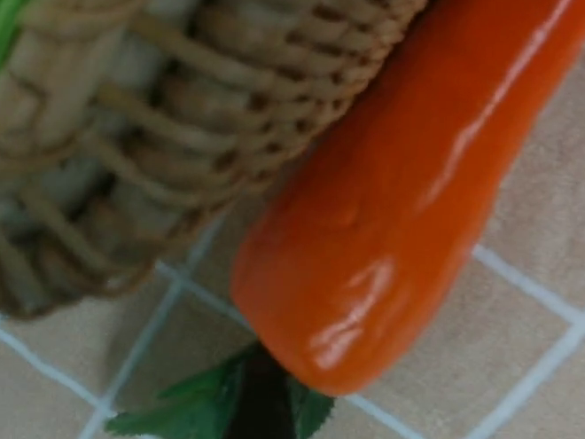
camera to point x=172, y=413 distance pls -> 0.194 m
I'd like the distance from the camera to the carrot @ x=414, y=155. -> 0.138 m
